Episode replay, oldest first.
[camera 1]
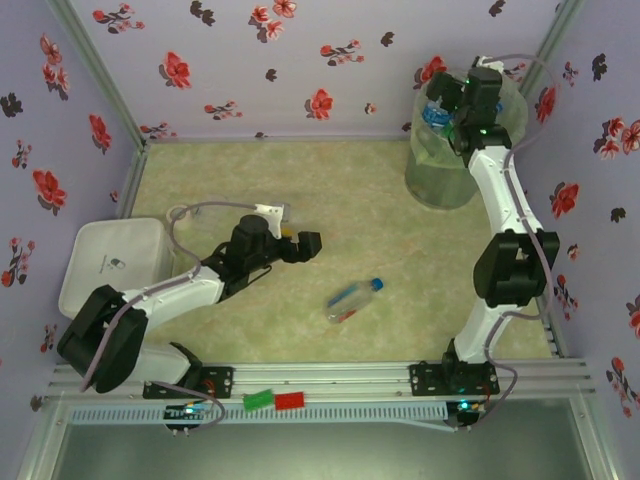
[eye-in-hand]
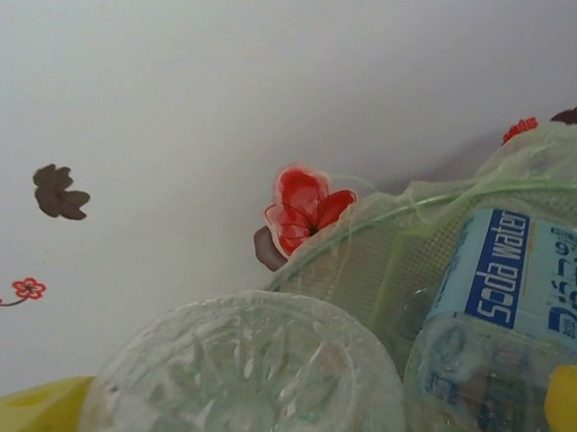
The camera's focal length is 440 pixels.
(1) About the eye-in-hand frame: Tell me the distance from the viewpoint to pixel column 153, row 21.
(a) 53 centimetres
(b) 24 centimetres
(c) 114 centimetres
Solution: (b) 24 centimetres
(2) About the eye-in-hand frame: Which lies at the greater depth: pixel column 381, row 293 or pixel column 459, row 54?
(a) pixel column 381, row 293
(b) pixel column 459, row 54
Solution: (b) pixel column 459, row 54
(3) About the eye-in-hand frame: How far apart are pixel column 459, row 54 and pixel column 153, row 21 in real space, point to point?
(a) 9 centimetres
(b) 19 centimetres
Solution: (b) 19 centimetres
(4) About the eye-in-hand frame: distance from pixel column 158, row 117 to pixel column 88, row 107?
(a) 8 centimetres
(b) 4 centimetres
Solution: (b) 4 centimetres
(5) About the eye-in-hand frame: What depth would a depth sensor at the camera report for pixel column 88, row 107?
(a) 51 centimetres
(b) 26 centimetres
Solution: (b) 26 centimetres
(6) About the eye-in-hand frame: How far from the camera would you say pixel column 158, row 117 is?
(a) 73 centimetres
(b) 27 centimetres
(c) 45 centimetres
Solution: (b) 27 centimetres
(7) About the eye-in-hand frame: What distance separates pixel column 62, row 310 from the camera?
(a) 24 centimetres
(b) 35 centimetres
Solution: (b) 35 centimetres
